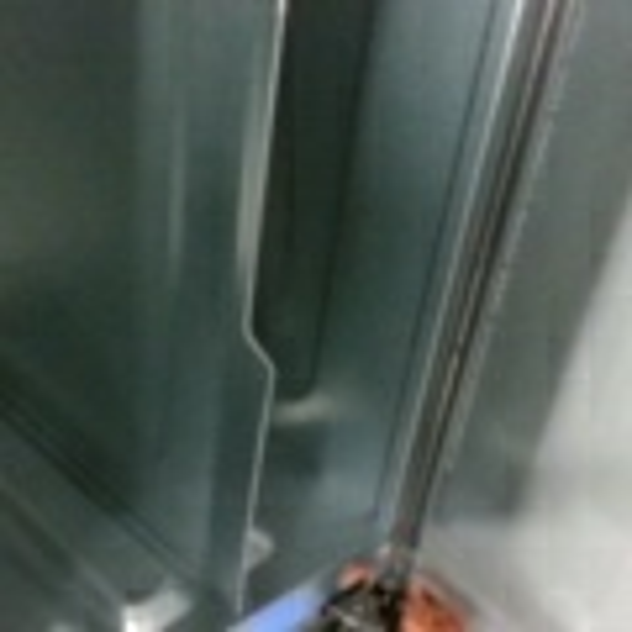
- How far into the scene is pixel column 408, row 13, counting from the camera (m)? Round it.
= 0.21
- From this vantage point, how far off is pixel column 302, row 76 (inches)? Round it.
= 9
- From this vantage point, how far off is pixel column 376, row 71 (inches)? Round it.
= 9
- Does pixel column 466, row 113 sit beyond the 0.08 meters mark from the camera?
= yes
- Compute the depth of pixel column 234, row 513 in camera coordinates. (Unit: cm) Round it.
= 22
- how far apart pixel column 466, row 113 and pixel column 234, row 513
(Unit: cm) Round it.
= 12
